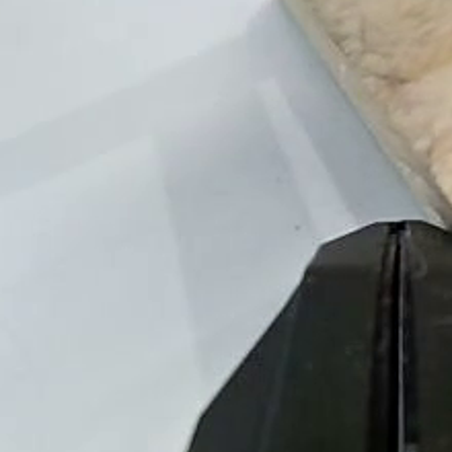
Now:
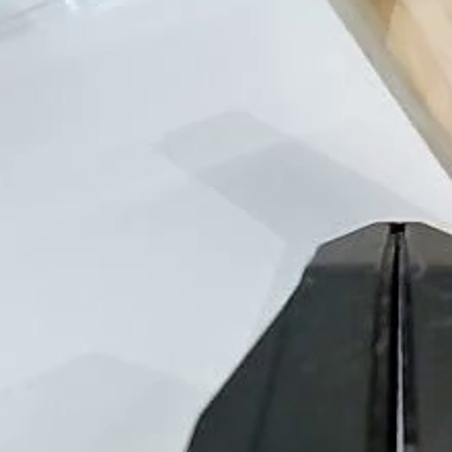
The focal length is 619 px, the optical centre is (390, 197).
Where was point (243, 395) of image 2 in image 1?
on the gripper
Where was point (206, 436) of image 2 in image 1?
on the gripper
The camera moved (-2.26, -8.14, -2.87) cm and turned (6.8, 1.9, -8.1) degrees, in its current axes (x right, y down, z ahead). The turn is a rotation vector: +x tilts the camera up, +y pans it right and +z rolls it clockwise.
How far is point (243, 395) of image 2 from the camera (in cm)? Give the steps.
Match in image 1: it moves with the camera, so can't triangulate
Depth by eye ≈ 6.3 cm
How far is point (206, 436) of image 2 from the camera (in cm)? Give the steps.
Match in image 1: it moves with the camera, so can't triangulate
Depth by eye ≈ 6.1 cm
